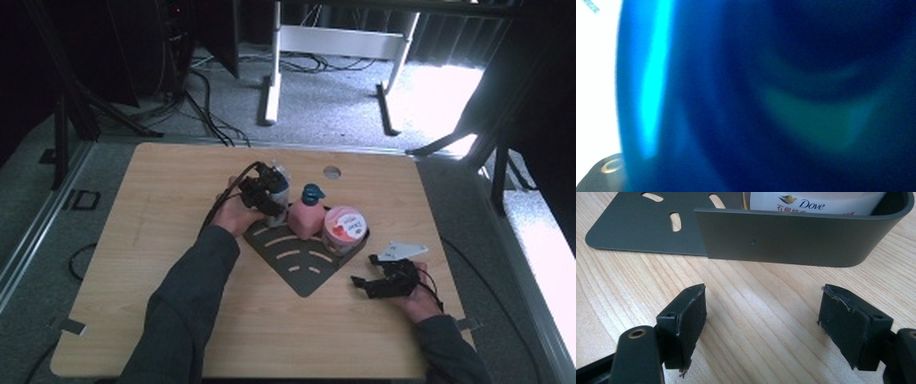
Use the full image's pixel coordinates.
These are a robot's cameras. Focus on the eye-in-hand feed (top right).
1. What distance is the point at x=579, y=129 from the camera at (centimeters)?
Its depth is about 20.0 cm.
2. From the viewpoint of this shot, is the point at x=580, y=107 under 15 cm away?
no
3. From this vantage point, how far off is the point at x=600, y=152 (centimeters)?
It's roughly 19.0 cm from the lens.
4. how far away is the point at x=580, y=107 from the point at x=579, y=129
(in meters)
The distance is about 0.027 m.
